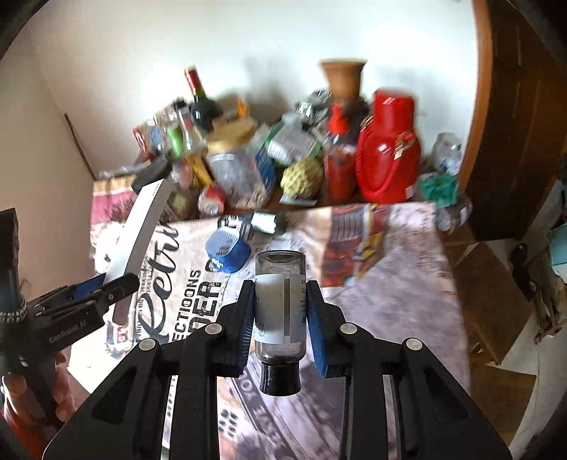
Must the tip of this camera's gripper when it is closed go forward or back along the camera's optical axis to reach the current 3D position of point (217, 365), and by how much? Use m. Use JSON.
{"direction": "back", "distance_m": 0.066}

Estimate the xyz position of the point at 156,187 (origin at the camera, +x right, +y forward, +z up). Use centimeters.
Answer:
(-12.9, 20.5, 5.0)

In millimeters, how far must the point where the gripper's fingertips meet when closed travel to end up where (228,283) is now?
220

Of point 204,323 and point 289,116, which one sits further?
point 289,116

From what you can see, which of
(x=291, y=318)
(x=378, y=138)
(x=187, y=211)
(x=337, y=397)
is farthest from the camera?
(x=187, y=211)

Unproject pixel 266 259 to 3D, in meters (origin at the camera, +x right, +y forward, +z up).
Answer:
(-0.006, 0.122, -0.015)

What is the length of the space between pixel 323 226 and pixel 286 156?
17.3cm

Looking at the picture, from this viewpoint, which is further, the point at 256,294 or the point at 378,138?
the point at 378,138

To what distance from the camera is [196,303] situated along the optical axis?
1.048 ft

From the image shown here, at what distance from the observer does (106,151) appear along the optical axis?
646 mm

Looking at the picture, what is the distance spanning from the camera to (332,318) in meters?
0.084

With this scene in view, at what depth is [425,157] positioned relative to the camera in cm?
58.0

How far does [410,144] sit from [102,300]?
0.365m

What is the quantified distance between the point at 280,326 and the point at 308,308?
17 mm

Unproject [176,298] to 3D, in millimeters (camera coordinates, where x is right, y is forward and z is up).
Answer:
(-172, 333, -111)

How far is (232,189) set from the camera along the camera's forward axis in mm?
405

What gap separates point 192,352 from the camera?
0.202ft

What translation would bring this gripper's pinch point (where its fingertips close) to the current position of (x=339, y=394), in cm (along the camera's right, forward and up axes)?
(7.1, 6.6, -15.1)

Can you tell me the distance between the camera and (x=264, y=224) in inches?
13.66

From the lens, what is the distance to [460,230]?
0.526 meters

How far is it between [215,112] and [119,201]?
1.100 ft

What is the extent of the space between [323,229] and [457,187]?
47.1 centimetres

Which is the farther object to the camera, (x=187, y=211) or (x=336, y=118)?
(x=187, y=211)

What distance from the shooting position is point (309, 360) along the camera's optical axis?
0.232m

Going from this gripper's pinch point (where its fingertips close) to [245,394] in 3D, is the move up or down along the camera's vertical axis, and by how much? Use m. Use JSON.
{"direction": "down", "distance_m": 0.165}

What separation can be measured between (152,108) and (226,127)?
0.410 meters

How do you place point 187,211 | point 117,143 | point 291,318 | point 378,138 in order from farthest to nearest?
point 117,143
point 187,211
point 378,138
point 291,318
